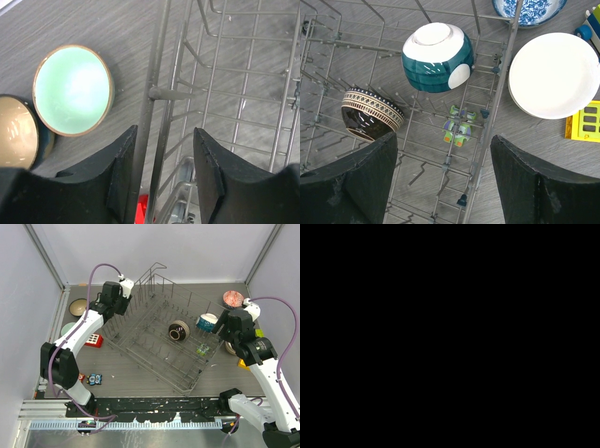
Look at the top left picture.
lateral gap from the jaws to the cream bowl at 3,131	9.8 inches to the left
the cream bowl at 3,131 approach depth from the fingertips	4.2 inches
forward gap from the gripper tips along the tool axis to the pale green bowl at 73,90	5.6 inches
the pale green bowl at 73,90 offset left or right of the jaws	5.3 inches to the left
